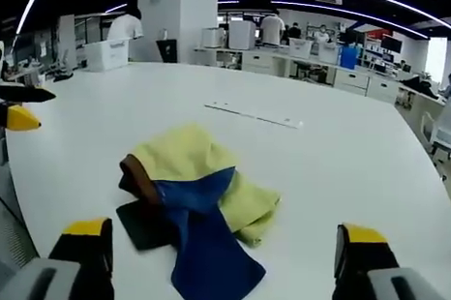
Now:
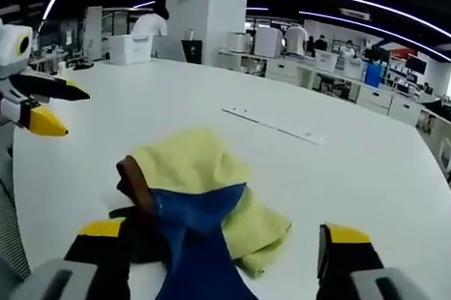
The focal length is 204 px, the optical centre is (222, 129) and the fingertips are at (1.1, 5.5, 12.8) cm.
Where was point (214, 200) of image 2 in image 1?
[208, 184]
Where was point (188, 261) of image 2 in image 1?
[194, 239]
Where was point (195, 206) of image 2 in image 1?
[195, 191]
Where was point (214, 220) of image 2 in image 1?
[211, 201]
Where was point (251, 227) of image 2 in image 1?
[244, 204]
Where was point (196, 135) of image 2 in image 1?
[186, 129]
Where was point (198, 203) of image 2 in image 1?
[196, 188]
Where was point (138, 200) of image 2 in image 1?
[143, 193]
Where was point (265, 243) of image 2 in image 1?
[258, 215]
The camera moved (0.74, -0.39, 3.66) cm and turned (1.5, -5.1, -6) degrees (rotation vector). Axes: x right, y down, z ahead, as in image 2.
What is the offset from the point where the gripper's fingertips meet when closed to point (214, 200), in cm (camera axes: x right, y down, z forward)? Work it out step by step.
Same point in image 1: (208, 184)
Lens distortion: too large to triangulate
Estimated depth ≈ 23.0 cm
Right of the camera ≈ -1.0 cm
Down from the camera ≈ 8.4 cm
Offset = (right, down, depth) − fingertips = (-1.0, 8.4, 23.0) − (1.1, 5.5, 12.8) = (-2.1, 2.9, 10.2) cm
If I closed now, would that point be between the fingertips? no
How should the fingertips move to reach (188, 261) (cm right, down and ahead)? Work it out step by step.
Same point in image 1: (194, 239)
Lens distortion: too large to triangulate
Estimated depth ≈ 17.6 cm
Right of the camera ≈ -3.5 cm
Down from the camera ≈ 13.6 cm
Offset = (right, down, depth) − fingertips = (-3.5, 13.6, 17.6) − (1.1, 5.5, 12.8) = (-4.6, 8.1, 4.8) cm
If I closed now, would that point be between the fingertips? no
